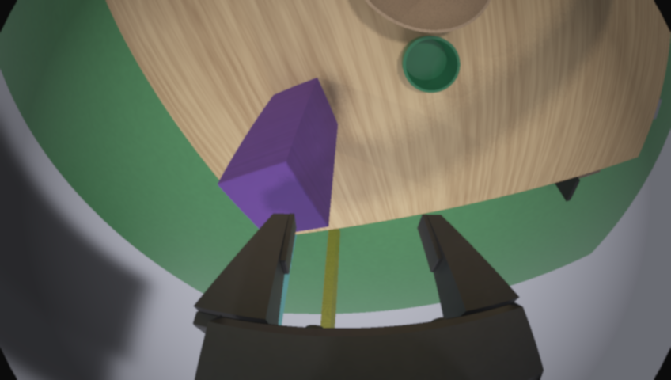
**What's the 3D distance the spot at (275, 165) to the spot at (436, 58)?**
22.9 cm

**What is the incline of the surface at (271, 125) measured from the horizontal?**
90 deg

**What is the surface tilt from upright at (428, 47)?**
90 deg

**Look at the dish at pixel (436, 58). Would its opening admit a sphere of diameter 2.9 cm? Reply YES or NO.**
YES

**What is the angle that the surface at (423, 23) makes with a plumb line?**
26 deg

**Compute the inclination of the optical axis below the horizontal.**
44 deg

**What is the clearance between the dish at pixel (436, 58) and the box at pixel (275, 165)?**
10.0 cm

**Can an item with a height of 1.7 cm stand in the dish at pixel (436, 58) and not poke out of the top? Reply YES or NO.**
YES

